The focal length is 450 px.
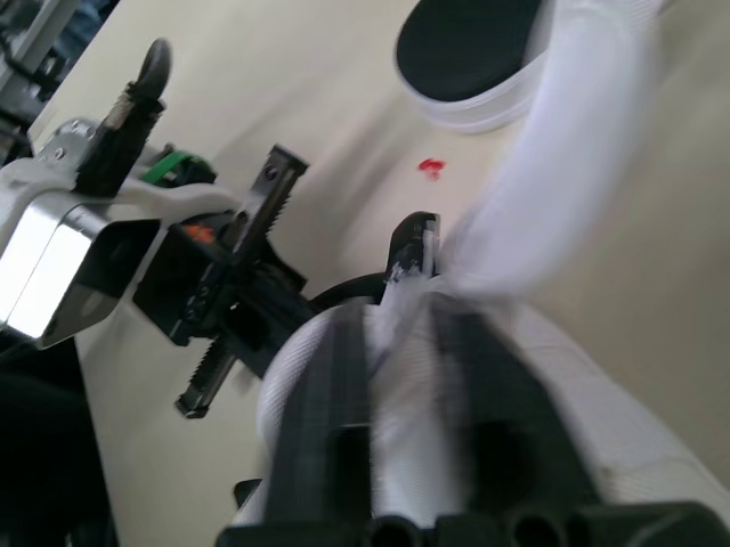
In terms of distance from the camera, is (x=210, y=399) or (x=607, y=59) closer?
(x=607, y=59)

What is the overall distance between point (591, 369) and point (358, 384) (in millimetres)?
54

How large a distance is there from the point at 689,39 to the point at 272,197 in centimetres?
16.1

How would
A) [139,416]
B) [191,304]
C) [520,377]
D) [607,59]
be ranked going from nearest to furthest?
[520,377] < [607,59] < [191,304] < [139,416]

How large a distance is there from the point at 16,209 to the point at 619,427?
0.488 ft

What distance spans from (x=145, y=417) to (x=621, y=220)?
0.26 m

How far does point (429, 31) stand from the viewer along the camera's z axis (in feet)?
0.67

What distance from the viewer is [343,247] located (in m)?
0.21

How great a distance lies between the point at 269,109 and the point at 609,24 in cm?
21.7

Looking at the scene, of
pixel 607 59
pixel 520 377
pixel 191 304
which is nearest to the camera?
pixel 520 377

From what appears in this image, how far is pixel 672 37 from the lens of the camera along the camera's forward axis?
0.16m

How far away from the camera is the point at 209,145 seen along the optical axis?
1.028 feet

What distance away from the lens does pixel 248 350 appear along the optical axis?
16.8 cm

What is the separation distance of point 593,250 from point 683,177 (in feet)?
0.12

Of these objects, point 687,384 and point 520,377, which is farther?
point 687,384

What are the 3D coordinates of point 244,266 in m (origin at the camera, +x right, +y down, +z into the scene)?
(-0.047, -0.005, 0.171)

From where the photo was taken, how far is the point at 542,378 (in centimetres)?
8.3

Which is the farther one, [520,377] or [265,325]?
[265,325]

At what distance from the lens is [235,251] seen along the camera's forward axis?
0.17m

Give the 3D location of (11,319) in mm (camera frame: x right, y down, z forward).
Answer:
(-96, 11, 119)

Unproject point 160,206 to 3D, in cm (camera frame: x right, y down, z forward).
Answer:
(-7.4, -2.6, 16.0)

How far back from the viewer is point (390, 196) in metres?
0.21

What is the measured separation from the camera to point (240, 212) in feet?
0.56
